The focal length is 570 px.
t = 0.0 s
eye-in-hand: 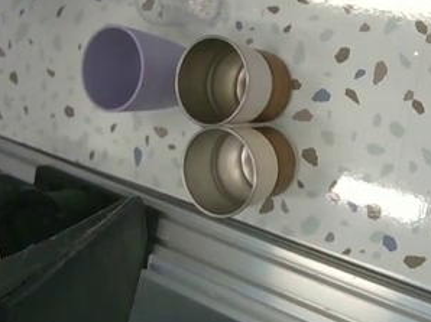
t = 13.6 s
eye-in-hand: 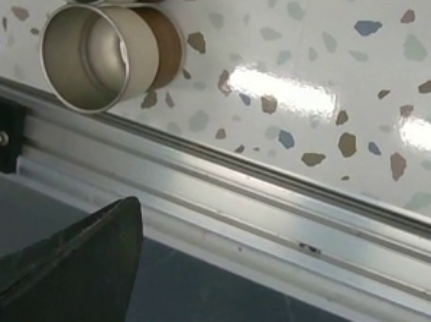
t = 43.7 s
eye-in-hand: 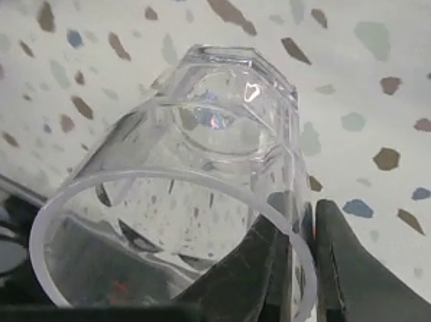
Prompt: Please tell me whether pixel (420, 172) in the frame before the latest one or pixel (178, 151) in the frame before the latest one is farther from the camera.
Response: Pixel (178, 151) in the frame before the latest one.

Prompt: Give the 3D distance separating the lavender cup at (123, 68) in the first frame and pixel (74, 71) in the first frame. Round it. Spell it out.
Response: Seventeen centimetres.

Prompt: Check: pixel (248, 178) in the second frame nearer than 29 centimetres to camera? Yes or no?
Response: No.

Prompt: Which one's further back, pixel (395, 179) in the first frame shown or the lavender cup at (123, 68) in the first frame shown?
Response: The lavender cup at (123, 68) in the first frame shown.

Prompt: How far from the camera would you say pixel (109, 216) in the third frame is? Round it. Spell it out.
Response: Fourteen centimetres.

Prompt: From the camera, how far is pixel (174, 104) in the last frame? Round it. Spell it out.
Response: Fourteen centimetres.

